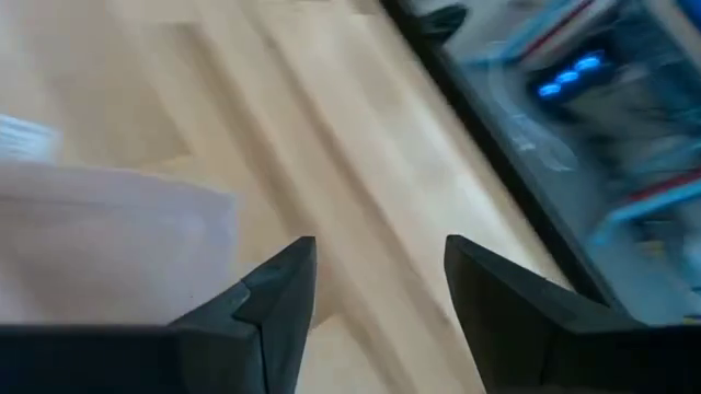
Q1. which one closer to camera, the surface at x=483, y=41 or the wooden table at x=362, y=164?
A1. The wooden table at x=362, y=164.

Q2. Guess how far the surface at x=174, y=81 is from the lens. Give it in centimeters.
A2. 18.6 cm.

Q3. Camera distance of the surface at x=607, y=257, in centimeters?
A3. 205.7 cm.

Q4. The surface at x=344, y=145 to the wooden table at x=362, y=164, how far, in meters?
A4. 0.017 m.

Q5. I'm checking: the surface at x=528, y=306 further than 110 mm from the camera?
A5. No.

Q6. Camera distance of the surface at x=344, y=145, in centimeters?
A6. 23.0 cm.

